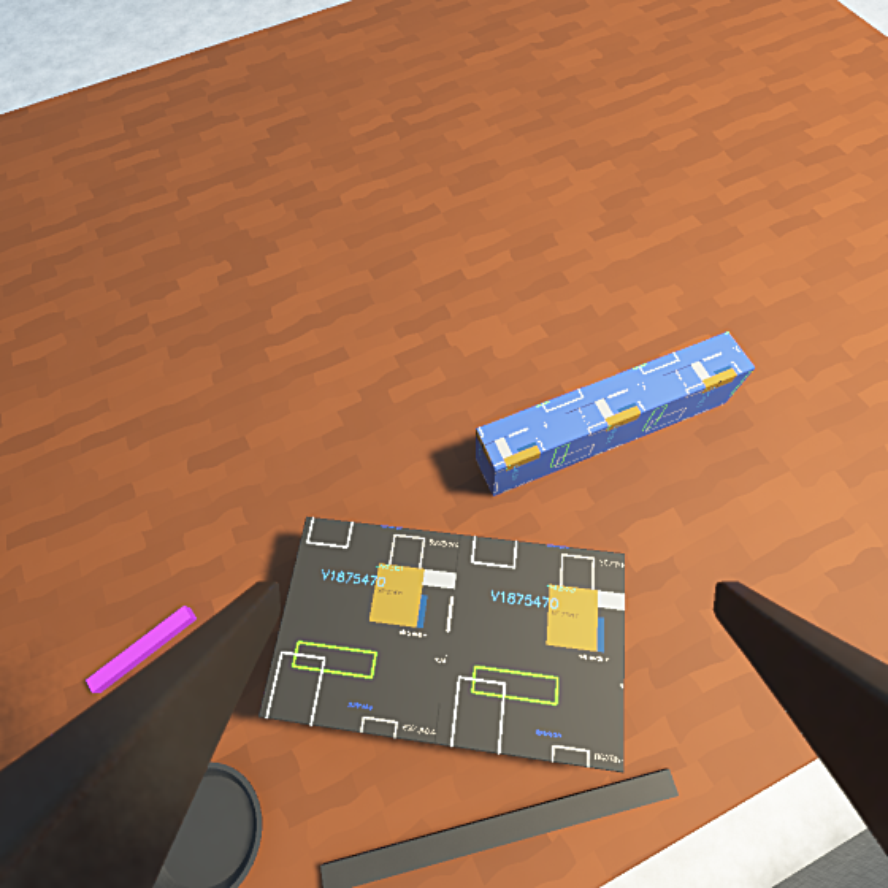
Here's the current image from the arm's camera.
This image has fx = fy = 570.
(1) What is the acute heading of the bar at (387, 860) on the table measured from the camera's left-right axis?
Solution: about 14 degrees
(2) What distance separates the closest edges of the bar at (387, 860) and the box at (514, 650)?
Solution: about 12 mm
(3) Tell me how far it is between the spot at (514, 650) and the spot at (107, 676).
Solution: about 318 mm
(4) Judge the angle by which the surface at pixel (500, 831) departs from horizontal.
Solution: about 0 degrees
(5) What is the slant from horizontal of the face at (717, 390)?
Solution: about 89 degrees
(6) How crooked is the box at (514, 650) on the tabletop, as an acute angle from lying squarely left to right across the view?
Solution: about 8 degrees
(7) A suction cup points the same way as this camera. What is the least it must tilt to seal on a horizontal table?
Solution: about 24 degrees
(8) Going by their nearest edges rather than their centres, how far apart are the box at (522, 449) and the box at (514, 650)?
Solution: about 52 mm
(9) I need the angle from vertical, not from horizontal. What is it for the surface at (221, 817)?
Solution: about 90 degrees
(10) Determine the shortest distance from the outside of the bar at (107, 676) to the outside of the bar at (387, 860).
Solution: about 203 mm
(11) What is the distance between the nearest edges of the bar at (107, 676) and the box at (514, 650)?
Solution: about 89 mm
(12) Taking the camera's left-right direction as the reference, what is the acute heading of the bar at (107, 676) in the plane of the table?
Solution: about 40 degrees
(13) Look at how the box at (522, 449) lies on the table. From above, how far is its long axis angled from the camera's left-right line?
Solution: about 22 degrees
